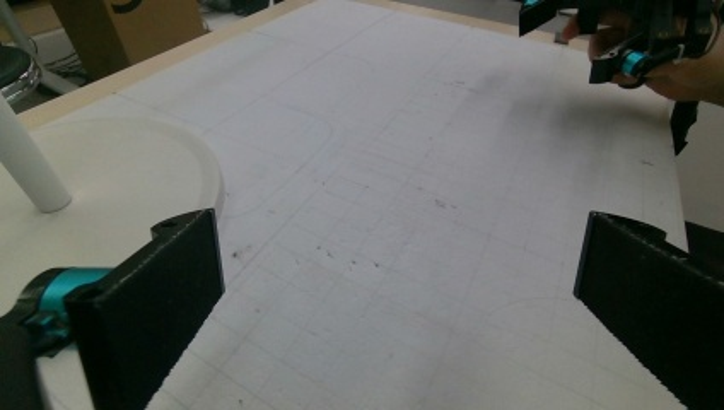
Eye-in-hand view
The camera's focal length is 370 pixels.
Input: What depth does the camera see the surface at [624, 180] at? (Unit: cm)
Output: 30.5 cm.
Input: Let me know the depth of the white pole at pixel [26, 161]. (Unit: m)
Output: 0.216 m.
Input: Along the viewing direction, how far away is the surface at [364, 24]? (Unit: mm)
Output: 537 mm.
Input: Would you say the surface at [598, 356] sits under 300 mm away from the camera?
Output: Yes.
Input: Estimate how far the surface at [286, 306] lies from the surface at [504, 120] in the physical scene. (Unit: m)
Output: 0.278 m.
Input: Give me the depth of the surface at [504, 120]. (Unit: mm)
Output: 364 mm.
